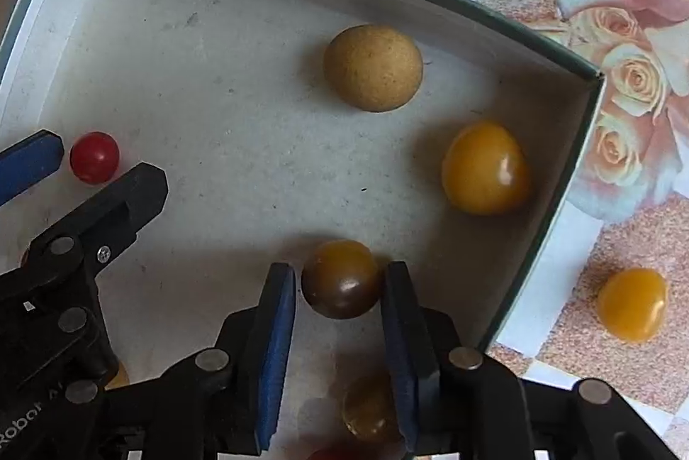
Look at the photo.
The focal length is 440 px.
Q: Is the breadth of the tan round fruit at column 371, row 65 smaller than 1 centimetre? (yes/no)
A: no
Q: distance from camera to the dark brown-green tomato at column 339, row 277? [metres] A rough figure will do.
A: 0.11 metres
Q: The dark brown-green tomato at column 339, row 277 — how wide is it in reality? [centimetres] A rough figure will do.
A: 2 centimetres
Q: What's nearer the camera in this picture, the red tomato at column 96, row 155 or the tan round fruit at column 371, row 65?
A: the tan round fruit
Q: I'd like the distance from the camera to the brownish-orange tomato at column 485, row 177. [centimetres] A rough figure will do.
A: 10 centimetres
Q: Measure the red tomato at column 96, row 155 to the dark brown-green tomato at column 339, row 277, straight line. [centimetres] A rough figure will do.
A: 10 centimetres
